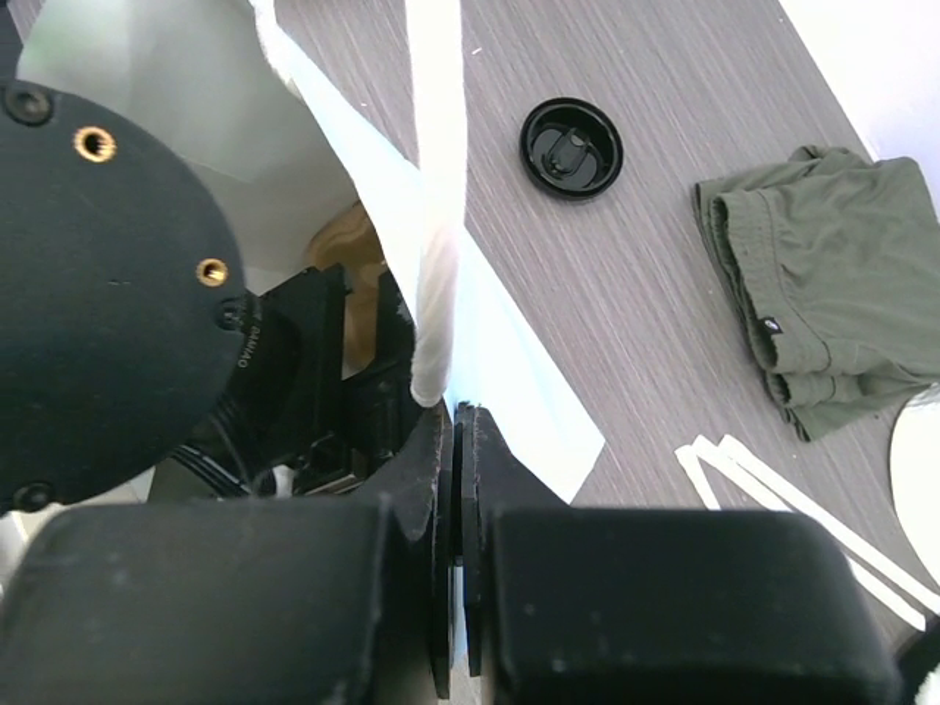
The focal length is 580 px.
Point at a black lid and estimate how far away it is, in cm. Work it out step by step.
Location: (569, 143)
Endpoints: (520, 148), (622, 148)
Apparent span = 622 - 520 = 102 px
Actual span ≈ 8.9 cm
Depth = focal length · actual span / apparent span = 580 · 8.9 / 102 = 50.6 cm
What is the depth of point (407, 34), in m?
0.491
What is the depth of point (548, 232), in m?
0.476
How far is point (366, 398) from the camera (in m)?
0.187
